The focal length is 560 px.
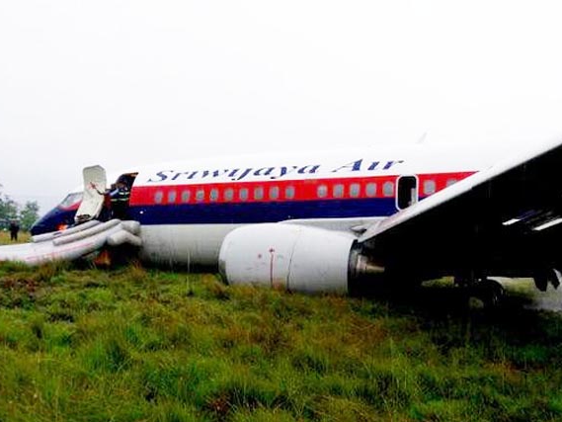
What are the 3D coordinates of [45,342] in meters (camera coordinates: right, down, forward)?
(-2.23, 1.25, 5.26)

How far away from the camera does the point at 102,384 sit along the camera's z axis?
13.1ft

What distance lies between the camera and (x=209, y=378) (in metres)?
4.33

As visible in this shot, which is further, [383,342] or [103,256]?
[103,256]

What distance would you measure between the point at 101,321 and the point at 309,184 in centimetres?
569

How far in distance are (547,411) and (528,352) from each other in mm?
1811

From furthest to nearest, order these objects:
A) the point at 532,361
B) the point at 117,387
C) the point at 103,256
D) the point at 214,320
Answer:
the point at 103,256
the point at 214,320
the point at 532,361
the point at 117,387

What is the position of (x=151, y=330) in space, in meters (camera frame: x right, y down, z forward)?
(-1.36, 1.25, 5.84)

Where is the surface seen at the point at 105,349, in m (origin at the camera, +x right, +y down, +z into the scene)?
(-1.57, 1.24, 4.97)

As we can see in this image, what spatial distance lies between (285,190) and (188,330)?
559 centimetres

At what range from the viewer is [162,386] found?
13.5 ft

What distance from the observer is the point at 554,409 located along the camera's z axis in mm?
4057

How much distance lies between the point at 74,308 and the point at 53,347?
2.24 metres

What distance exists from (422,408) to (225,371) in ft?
4.99

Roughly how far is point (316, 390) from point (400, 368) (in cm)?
92

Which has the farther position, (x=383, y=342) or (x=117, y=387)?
(x=383, y=342)

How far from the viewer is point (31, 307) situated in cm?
719

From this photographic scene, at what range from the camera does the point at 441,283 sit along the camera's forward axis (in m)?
12.7

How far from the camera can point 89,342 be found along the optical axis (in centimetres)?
523

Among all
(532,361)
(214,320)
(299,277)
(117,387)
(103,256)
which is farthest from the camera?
(103,256)

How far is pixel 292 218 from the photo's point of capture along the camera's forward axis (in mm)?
10826

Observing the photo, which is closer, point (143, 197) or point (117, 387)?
point (117, 387)

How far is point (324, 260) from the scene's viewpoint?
811 cm
